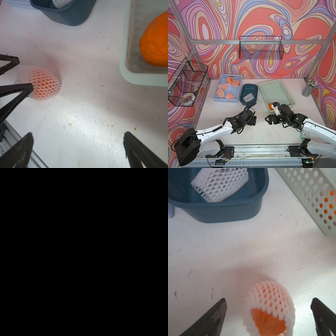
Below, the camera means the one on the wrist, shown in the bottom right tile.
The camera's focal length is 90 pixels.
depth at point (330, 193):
14 cm
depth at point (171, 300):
18 cm
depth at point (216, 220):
19 cm
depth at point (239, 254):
19 cm
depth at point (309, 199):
19 cm
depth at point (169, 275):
19 cm
